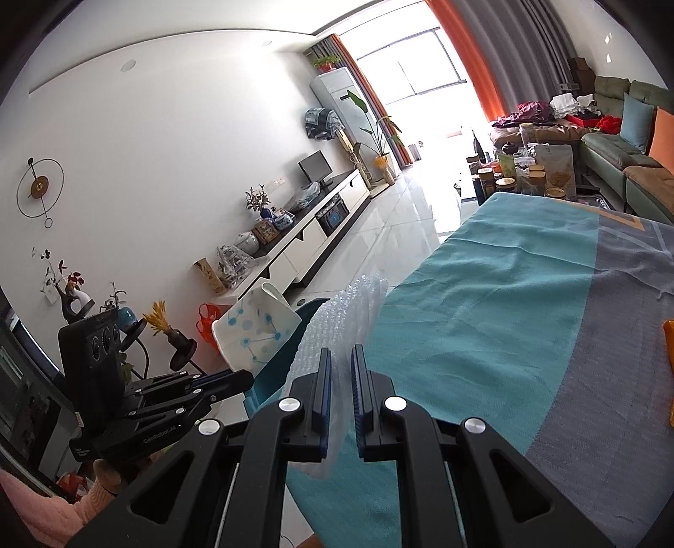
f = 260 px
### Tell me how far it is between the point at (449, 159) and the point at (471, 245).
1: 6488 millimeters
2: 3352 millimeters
2

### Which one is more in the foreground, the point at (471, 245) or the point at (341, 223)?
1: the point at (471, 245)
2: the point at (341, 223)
1

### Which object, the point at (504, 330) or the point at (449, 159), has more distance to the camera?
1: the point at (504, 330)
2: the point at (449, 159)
2

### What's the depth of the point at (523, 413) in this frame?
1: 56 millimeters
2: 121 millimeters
2

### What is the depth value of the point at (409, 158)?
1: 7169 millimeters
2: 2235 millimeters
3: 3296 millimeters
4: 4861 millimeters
3

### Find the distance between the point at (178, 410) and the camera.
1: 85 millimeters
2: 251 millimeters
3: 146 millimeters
3

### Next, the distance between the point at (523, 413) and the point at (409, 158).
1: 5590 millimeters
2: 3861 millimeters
2

